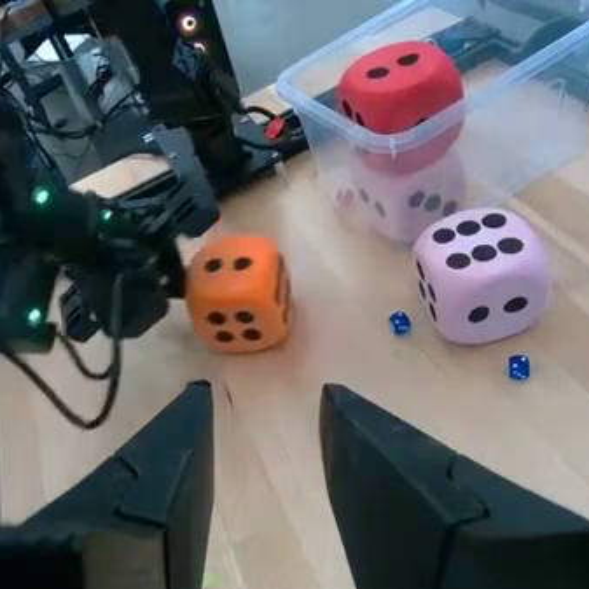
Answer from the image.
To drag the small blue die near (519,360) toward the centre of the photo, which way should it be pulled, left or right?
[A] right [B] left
[B]
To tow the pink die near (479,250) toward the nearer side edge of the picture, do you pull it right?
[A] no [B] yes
[B]
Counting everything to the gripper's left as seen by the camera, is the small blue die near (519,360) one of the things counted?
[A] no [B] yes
[A]
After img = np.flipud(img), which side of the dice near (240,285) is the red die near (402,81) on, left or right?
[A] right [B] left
[A]
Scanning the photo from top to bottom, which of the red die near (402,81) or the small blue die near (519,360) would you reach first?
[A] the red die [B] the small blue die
[A]
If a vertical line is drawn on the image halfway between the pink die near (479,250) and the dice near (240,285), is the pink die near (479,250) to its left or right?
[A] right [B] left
[A]
